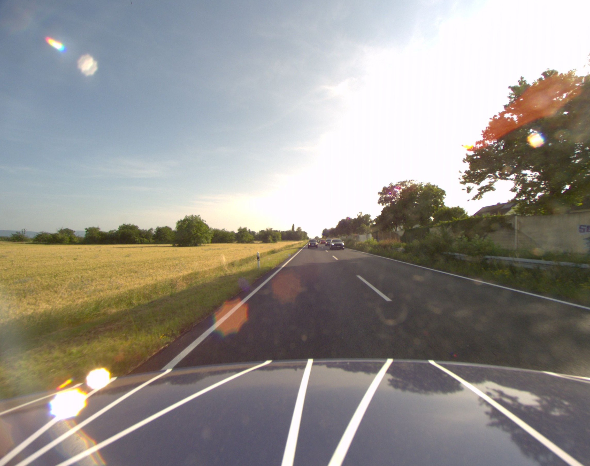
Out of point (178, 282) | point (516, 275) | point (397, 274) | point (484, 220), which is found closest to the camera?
point (516, 275)

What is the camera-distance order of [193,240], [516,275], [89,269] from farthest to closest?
[193,240] > [89,269] > [516,275]

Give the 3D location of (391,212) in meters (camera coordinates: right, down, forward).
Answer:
(24.83, -5.21, 58.93)

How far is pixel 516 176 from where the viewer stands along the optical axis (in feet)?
67.2

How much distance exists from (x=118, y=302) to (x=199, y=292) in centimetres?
303

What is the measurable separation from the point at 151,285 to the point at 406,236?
4629 cm

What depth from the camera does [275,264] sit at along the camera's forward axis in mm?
15569

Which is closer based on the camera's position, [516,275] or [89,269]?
[516,275]

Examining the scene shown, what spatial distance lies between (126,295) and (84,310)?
5.63 ft

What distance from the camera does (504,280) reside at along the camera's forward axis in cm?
705

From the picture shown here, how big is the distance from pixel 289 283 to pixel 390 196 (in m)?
55.8

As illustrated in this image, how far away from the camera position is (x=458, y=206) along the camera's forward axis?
38795 millimetres

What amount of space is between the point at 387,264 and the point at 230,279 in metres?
9.20

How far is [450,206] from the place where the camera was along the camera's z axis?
39.1 meters

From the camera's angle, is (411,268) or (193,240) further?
(193,240)

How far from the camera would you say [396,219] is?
61.1 m

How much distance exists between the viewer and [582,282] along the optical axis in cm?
545

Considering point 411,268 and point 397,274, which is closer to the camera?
point 397,274

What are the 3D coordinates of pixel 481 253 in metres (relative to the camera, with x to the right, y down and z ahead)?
(7.51, 0.81, 8.92)

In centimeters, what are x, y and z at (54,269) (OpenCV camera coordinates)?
(-1672, 259, 1760)

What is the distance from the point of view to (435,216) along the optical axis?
40018 millimetres

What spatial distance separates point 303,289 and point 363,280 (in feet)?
9.17

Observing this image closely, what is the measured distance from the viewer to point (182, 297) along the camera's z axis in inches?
309
